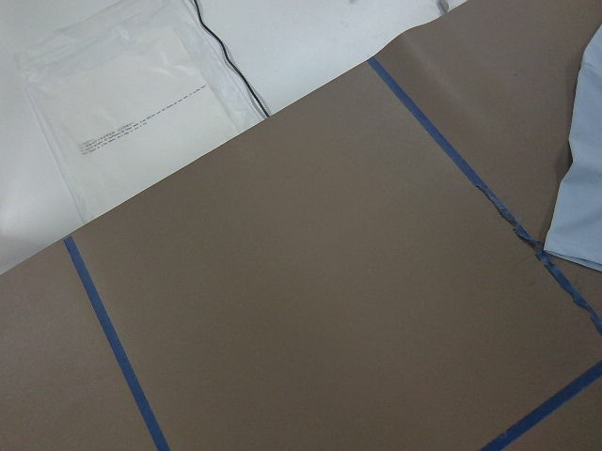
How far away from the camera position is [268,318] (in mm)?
434

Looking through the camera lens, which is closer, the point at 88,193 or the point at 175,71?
the point at 88,193

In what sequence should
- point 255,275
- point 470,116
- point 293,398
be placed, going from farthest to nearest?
point 470,116 > point 255,275 > point 293,398

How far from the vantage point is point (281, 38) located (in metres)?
0.669

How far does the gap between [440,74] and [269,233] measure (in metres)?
0.272

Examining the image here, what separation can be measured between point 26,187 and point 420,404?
1.931ft

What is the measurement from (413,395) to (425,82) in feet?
1.120

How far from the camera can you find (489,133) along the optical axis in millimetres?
480

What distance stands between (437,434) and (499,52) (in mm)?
425

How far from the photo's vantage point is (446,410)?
396 millimetres

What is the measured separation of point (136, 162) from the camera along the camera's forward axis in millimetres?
620

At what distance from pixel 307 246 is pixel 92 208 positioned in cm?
33.1

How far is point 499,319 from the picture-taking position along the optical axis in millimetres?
418

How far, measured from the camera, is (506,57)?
20.04 inches

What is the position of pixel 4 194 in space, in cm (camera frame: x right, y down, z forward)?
(-42.3, -4.9, 62.0)

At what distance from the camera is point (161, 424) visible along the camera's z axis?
1.347 feet

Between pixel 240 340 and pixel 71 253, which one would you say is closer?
pixel 240 340

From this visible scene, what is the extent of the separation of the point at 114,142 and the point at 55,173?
0.303 ft

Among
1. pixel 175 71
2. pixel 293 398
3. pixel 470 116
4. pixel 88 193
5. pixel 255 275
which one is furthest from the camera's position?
pixel 175 71

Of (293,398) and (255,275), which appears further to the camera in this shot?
(255,275)

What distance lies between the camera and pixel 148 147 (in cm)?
62.6

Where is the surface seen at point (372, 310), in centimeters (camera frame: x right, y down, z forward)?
(6.9, 8.1, 43.0)

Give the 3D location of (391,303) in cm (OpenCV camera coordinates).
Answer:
(8.9, 7.4, 43.0)
